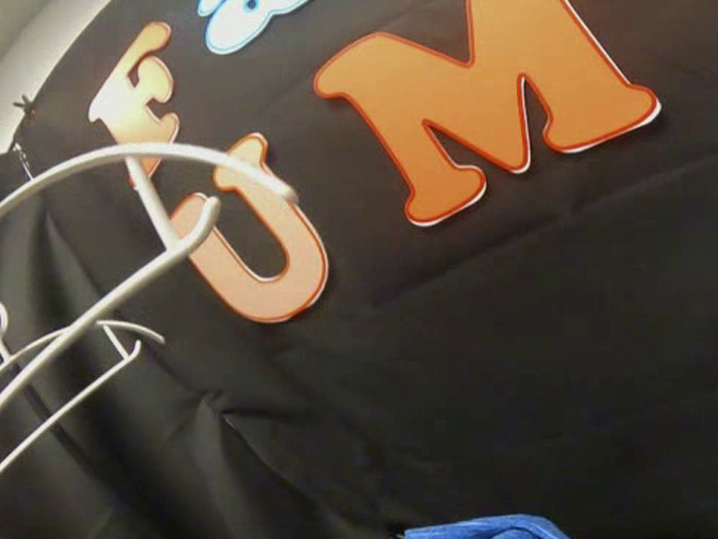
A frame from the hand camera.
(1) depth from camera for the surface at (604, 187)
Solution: 54.5 centimeters.
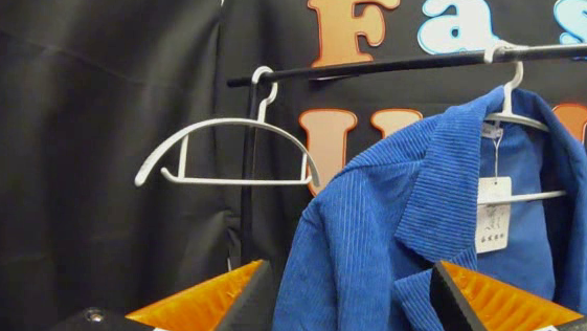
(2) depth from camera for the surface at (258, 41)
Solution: 99.0 centimeters.
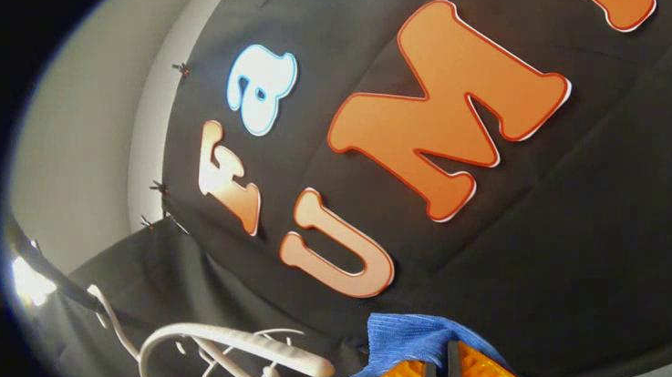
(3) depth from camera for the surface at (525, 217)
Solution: 45.1 centimeters.
